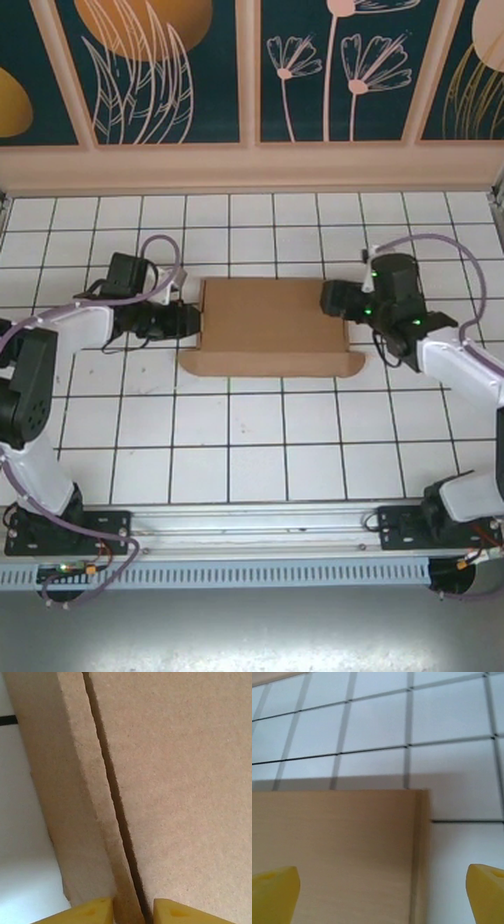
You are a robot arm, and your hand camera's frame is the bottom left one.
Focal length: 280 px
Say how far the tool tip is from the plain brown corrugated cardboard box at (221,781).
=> 7.3 cm in a straight line.
